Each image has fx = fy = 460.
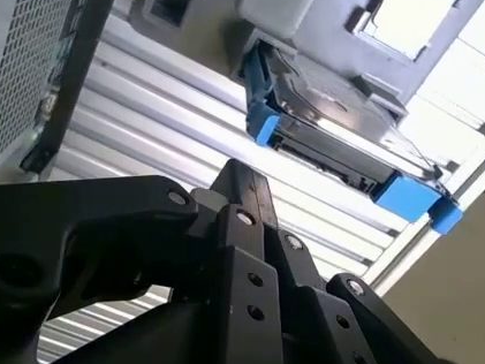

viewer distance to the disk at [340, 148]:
0.219 meters
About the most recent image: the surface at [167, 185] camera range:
0.110 meters
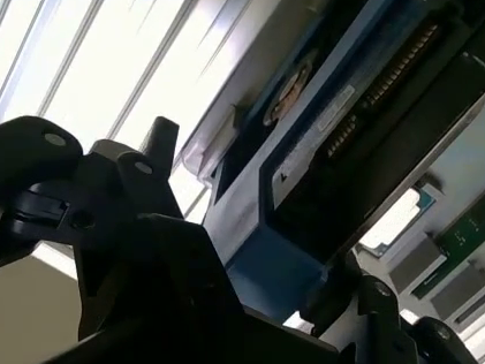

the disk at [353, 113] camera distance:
0.109 meters
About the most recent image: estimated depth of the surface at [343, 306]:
0.118 meters
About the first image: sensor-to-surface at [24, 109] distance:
0.279 meters
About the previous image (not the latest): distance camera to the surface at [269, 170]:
0.397 meters
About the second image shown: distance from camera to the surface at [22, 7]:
0.233 meters
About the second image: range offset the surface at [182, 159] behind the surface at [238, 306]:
0.181 meters
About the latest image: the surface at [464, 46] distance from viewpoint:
0.098 meters
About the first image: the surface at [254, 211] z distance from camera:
0.126 meters
